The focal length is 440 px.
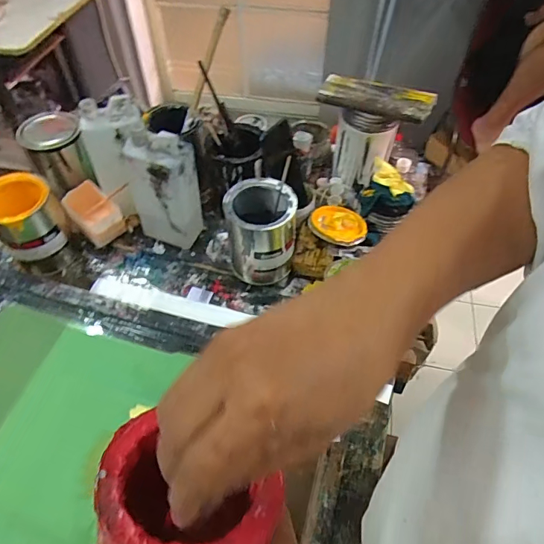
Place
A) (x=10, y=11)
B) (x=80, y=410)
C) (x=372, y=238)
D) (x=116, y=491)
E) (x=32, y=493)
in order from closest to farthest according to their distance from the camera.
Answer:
(x=116, y=491) < (x=32, y=493) < (x=80, y=410) < (x=372, y=238) < (x=10, y=11)

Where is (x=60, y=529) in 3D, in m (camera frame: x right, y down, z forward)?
(-0.257, 0.314, 0.538)

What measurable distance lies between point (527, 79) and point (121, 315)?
1.425 m

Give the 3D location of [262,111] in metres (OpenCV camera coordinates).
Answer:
(-0.054, -0.926, 2.544)

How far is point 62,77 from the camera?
2340 millimetres

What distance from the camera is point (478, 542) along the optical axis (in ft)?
0.772

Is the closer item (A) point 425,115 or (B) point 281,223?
(B) point 281,223

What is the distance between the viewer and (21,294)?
2.411 ft

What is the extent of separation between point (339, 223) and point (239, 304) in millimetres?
226

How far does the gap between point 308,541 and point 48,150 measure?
0.750 meters

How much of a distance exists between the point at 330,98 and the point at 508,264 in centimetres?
56.5

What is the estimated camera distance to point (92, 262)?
79.6 centimetres

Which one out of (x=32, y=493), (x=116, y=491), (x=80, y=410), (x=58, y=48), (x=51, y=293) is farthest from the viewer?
(x=58, y=48)

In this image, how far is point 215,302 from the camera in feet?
2.468

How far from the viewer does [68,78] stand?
234.7 centimetres

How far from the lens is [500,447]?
0.246m

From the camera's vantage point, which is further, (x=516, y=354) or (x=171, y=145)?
(x=171, y=145)

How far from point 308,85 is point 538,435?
2.820 m

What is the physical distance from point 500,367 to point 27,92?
2.381 m

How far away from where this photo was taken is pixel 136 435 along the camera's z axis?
28.3cm

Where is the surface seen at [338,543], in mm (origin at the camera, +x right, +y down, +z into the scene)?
(81, 329, 535)

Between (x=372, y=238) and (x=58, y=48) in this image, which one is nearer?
(x=372, y=238)

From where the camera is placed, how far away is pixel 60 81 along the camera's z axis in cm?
235.6
